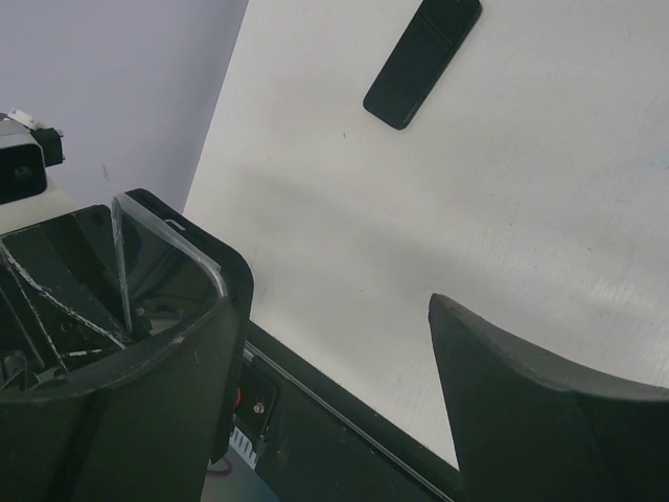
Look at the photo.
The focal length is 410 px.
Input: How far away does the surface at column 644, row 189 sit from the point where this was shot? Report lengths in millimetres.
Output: 306mm.
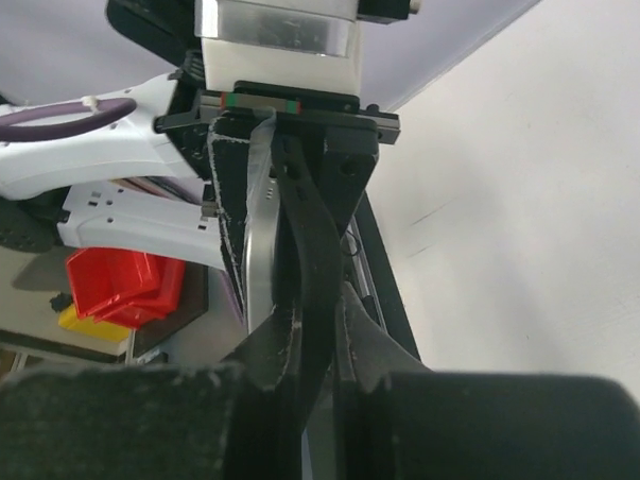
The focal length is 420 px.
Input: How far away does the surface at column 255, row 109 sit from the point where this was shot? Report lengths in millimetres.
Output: 149mm.
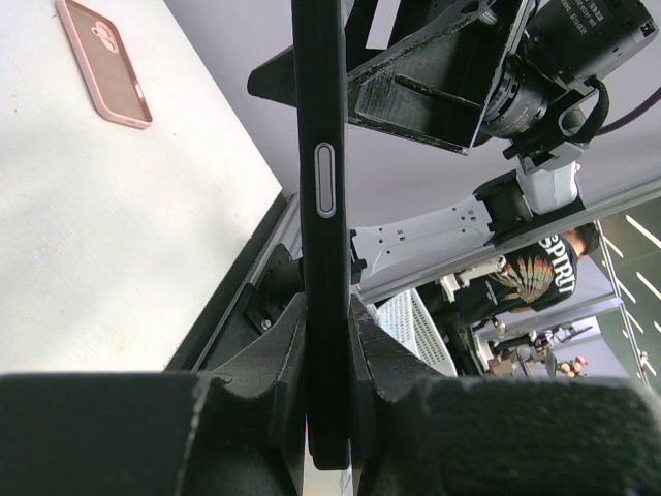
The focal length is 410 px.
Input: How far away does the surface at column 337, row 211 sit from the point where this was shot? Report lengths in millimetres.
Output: 108mm.
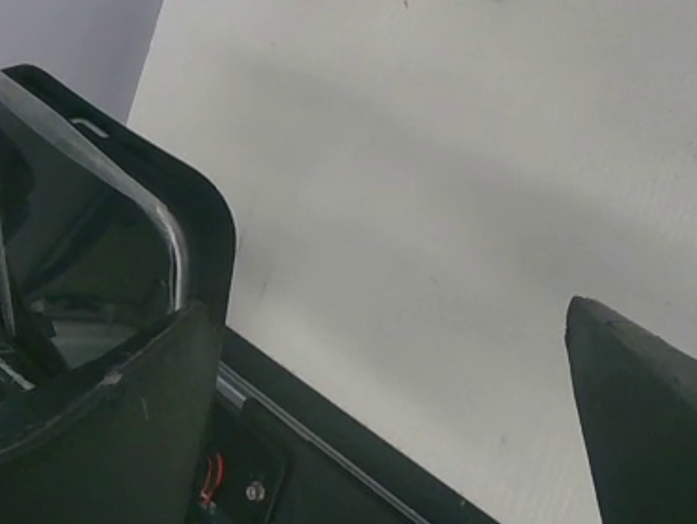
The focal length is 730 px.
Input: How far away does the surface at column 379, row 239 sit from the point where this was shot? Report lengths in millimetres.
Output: 483mm.
